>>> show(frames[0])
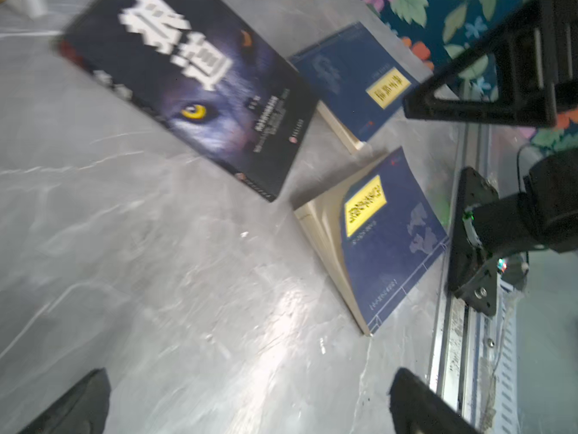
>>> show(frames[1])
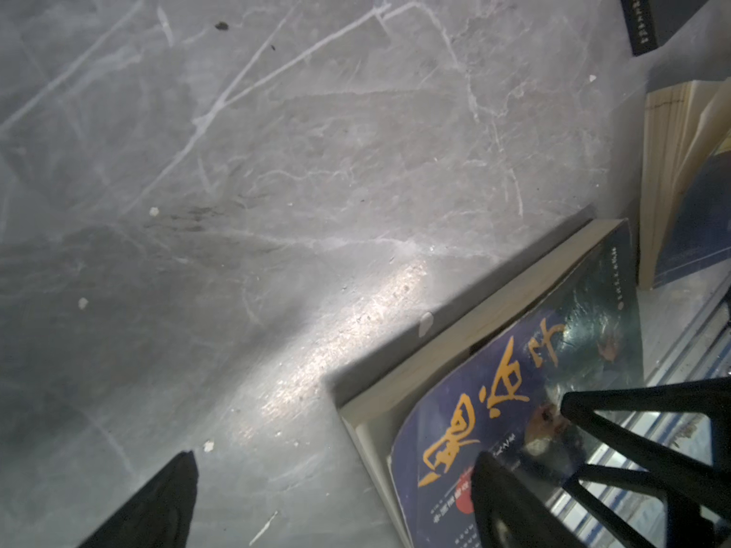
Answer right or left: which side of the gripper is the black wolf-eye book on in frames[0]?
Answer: left
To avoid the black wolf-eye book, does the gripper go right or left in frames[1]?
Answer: left
